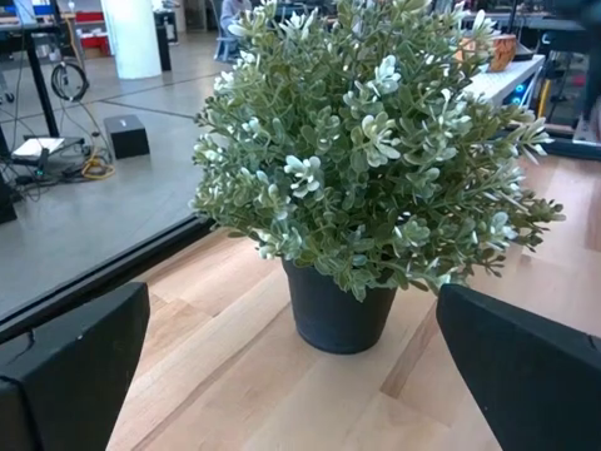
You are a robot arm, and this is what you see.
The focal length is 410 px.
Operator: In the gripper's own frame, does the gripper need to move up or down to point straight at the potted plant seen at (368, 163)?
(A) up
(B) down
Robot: A
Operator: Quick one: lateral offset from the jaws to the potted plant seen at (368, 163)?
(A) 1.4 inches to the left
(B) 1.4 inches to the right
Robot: B
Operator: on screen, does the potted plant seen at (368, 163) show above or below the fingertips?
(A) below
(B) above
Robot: B
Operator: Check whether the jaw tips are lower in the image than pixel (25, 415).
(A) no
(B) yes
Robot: A
